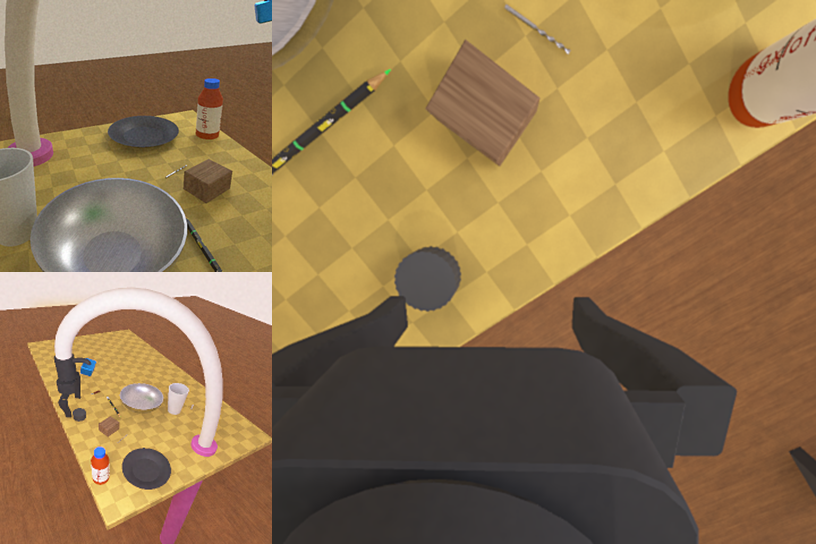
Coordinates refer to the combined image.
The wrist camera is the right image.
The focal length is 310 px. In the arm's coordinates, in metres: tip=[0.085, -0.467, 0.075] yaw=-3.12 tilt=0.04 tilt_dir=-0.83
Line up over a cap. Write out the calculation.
Cap: pixel (428, 278)
Where the gripper would land: (498, 269)
Offset right in the image ≈ -0.056 m
Offset up in the image ≈ -0.002 m
Image right, in the arm's axes = (cos(yaw), sin(yaw)) = (cos(-3.12), sin(-3.12)) = (-1.000, -0.022)
Image up, in the arm's axes = (-sin(yaw), cos(yaw)) = (0.022, -1.000)
Move = offset right · image right + offset up · image up = -0.056 · (-1.000, -0.022) + (-0.002) · (0.022, -1.000) = (0.056, 0.003) m
New position = tip + move = (0.085, -0.467) + (0.056, 0.003) = (0.141, -0.464) m
Length of the move = √(0.056² + 0.003²) = 0.056 m
Lined up to begin with (within 0.02 m)? 0.056 ≥ 0.02, so no
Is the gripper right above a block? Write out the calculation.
Block: pixel (482, 103)
Where the gripper would land: (498, 269)
Offset right in the image ≈ -0.008 m
Offset up in the image ≈ 0.121 m
Image right, in the arm's axes = (cos(yaw), sin(yaw)) = (cos(-3.12), sin(-3.12)) = (-1.000, -0.022)
Image up, in the arm's axes = (-sin(yaw), cos(yaw)) = (0.022, -1.000)
Move = offset right · image right + offset up · image up = -0.008 · (-1.000, -0.022) + 0.121 · (0.022, -1.000) = (0.011, -0.121) m
New position = tip + move = (0.085, -0.467) + (0.011, -0.121) = (0.096, -0.588) m
Length of the move = √(0.011² + (-0.121)²) = 0.121 m
Lined up (within 0.02 m)? 0.121 ≥ 0.02, so no
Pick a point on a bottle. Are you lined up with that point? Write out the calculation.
Bottle: pixel (802, 71)
Where the gripper would land: (498, 269)
Offset right in the image ≈ 0.170 m
Offset up in the image ≈ 0.129 m
Image right, in the arm's axes = (cos(yaw), sin(yaw)) = (cos(-3.12), sin(-3.12)) = (-1.000, -0.022)
Image up, in the arm's axes = (-sin(yaw), cos(yaw)) = (0.022, -1.000)
Move = offset right · image right + offset up · image up = 0.170 · (-1.000, -0.022) + 0.129 · (0.022, -1.000) = (-0.167, -0.133) m
New position = tip + move = (0.085, -0.467) + (-0.167, -0.133) = (-0.082, -0.600) m
Length of the move = √((-0.167)² + (-0.133)²) = 0.213 m
Lined up (within 0.02 m)? 0.213 ≥ 0.02, so no
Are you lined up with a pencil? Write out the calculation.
Pencil: pixel (318, 128)
Where the gripper would land: (498, 269)
Offset right in the image ≈ -0.140 m
Offset up in the image ≈ 0.113 m
Image right, in the arm's axes = (cos(yaw), sin(yaw)) = (cos(-3.12), sin(-3.12)) = (-1.000, -0.022)
Image up, in the arm's axes = (-sin(yaw), cos(yaw)) = (0.022, -1.000)
Move = offset right · image right + offset up · image up = -0.140 · (-1.000, -0.022) + 0.113 · (0.022, -1.000) = (0.142, -0.110) m
New position = tip + move = (0.085, -0.467) + (0.142, -0.110) = (0.227, -0.577) m
Length of the move = √(0.142² + (-0.110)²) = 0.180 m
Lined up (within 0.02 m)? 0.180 ≥ 0.02, so no
